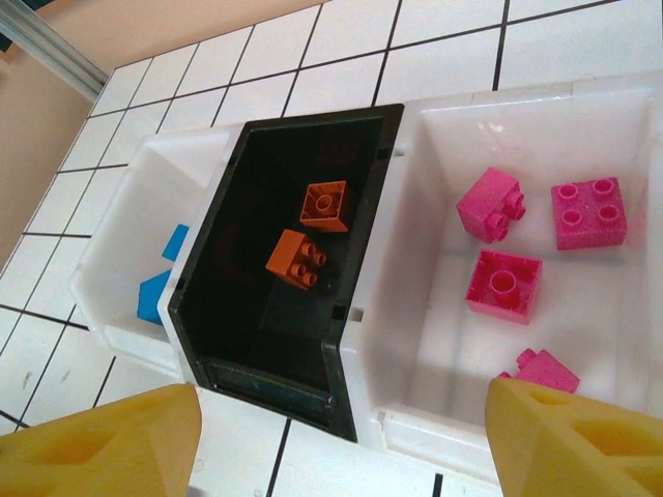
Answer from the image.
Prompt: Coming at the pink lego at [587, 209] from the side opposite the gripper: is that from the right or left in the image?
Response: Right

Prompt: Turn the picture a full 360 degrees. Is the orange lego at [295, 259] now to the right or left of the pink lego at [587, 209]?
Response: Left

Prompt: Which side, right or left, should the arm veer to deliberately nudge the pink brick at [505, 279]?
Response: Right

